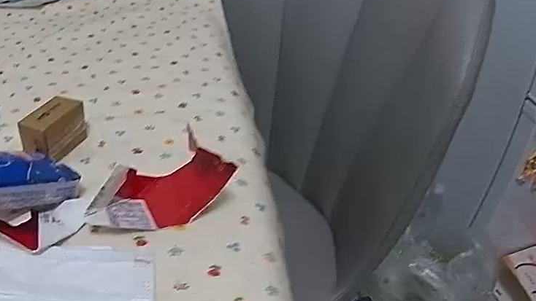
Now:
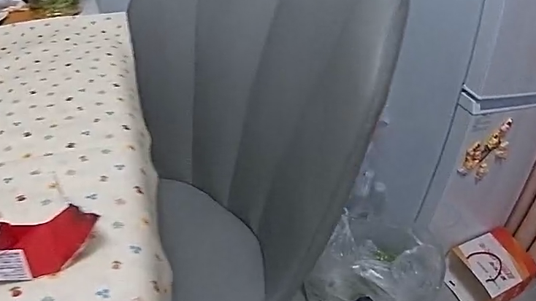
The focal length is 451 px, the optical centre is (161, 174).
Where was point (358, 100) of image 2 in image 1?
[449, 91]
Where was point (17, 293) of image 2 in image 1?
[142, 242]
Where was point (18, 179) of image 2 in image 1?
[131, 133]
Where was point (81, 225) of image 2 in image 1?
[211, 177]
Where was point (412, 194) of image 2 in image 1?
[470, 198]
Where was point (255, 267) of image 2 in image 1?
[327, 252]
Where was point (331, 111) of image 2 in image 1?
[419, 100]
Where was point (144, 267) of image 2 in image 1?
[271, 225]
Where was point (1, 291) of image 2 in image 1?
[124, 239]
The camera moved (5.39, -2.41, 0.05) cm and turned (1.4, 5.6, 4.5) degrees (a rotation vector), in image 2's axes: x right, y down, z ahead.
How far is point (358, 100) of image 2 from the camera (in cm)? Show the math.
In image 1: (449, 91)
Lens distortion: too large to triangulate
Estimated depth ≈ 43.9 cm
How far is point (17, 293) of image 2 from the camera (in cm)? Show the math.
In image 1: (142, 242)
Lens distortion: too large to triangulate
Estimated depth ≈ 25.4 cm
